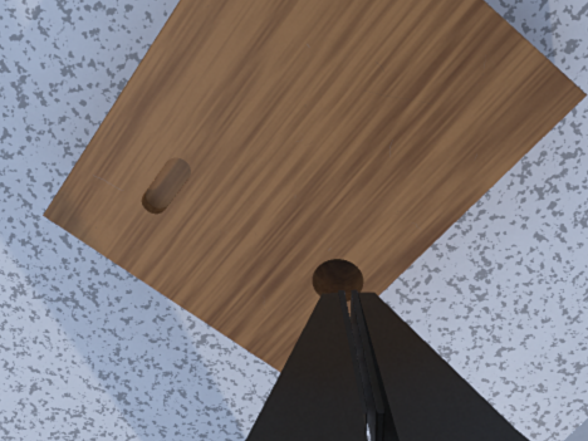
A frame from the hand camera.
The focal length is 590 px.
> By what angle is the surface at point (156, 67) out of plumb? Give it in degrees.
90
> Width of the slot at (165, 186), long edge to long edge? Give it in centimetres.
1
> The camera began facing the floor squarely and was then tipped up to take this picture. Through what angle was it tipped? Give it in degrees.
26
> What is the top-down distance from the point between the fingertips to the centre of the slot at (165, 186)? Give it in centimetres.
6
